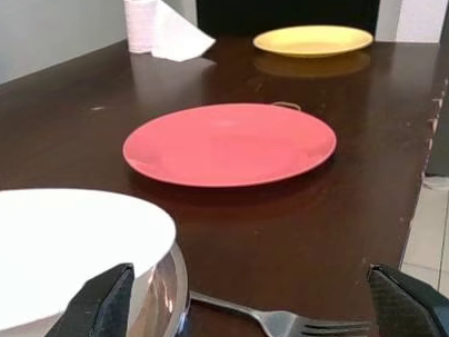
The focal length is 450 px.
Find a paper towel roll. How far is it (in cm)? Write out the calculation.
Position in the image: (162, 27)
Opposite edges: (125, 21), (213, 38)
Size in pixels = √((213 - 125)² + (38 - 21)²) = 90 px
True size ≈ 16.9 cm
Depth = focal length · true size / size in pixels = 450 · 16.9 / 90 = 84.5 cm
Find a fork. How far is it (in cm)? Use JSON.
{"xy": [290, 323], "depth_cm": 24.2}
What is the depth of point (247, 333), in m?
0.24
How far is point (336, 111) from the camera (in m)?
0.52
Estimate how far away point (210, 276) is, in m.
0.28
